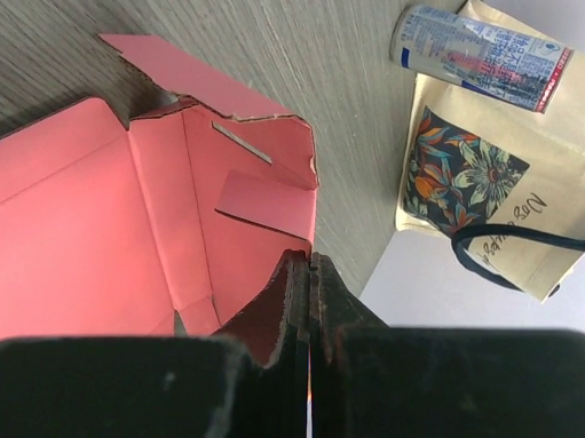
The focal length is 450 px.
Estimate how far the spot at x=516, y=176 lies from the spot at x=17, y=105 in the physical scene. Use inches.
18.8 inches or so.
which of the spot at x=199, y=71 and the spot at x=516, y=176 does the camera see from farther away
It would be the spot at x=516, y=176.
Find out if the spot at x=1, y=334 is farther than 3 inches from the camera
(Y/N)
Y.
Using depth, how far is the spot at x=22, y=207 from the spot at x=358, y=276 in inches?
It comes to 22.0 inches.
At what distance from the camera does the spot at x=22, y=207 appear in inches?
That's 6.0 inches.
Please report the distance between the lens and the spot at x=490, y=140. Use inches.
Approximately 18.8 inches.
Estimate the camera's range to the spot at x=358, y=276. Use inches.
Roughly 26.4 inches from the viewpoint.
